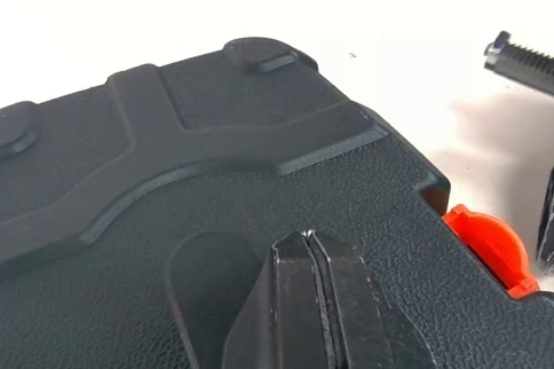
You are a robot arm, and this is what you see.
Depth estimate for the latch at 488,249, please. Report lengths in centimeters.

10.8

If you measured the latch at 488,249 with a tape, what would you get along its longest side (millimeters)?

27

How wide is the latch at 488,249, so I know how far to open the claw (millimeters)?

10

